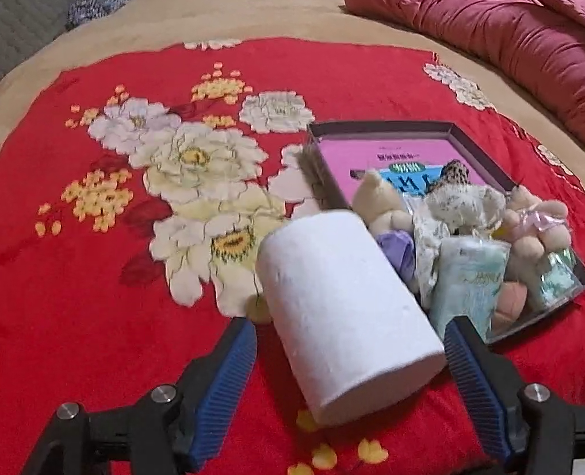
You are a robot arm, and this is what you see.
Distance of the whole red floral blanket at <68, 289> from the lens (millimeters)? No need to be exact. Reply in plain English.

Its depth is about 269 millimetres.

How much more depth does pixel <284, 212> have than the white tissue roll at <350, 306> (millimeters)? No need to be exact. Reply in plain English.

Roughly 149 millimetres farther from the camera.

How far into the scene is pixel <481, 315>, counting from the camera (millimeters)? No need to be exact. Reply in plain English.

The camera is 225 millimetres from pixel <481, 315>.

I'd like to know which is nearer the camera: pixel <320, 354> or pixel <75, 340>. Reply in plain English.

Pixel <320, 354> sits closer.

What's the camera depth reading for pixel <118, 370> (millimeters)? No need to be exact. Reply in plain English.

Roughly 229 millimetres.

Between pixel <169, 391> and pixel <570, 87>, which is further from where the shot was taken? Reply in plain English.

Pixel <570, 87> is more distant.

